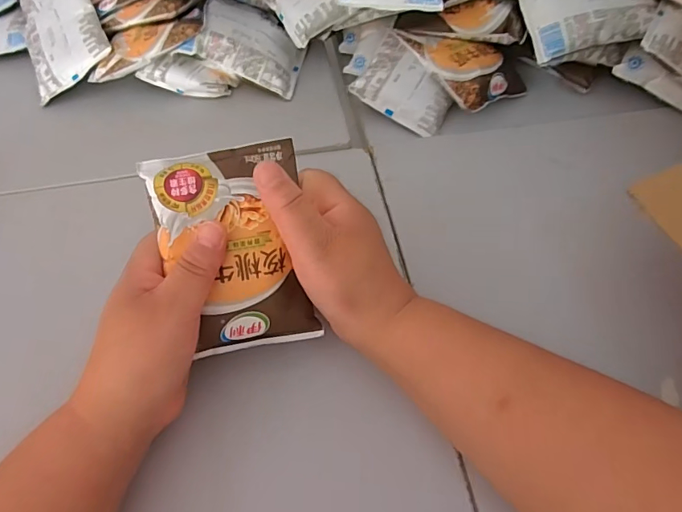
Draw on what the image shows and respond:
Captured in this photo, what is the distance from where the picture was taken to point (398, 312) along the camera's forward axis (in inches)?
10.70

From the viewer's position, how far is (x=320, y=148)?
1.361 ft

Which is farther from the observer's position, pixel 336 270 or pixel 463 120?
pixel 463 120

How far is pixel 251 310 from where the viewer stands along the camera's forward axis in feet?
0.95

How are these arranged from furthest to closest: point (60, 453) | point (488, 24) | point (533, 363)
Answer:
point (488, 24) > point (533, 363) > point (60, 453)

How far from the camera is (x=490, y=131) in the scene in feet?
1.45

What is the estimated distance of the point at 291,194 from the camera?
262mm

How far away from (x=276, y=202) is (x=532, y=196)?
242 millimetres

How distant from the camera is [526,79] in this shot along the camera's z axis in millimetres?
473

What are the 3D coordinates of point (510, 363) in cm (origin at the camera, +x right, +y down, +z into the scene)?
(8.9, 5.6, 26.1)

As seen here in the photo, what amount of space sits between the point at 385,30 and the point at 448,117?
11.3cm

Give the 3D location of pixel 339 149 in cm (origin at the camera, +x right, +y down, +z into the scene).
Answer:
(-0.2, -9.9, 41.8)

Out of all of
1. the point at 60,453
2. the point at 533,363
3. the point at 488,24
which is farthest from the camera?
the point at 488,24

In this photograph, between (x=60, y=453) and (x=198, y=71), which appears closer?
(x=60, y=453)

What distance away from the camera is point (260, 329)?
0.29 m

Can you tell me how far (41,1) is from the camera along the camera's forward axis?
47.6cm

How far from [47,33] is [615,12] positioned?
21.78 inches

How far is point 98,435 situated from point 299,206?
16.1 centimetres

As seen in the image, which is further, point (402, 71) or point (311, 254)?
point (402, 71)

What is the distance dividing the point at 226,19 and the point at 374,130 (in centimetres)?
19.0

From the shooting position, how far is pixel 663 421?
0.787ft

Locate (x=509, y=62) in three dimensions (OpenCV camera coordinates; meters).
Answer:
(0.166, -0.194, 0.459)

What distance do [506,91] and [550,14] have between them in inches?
2.89
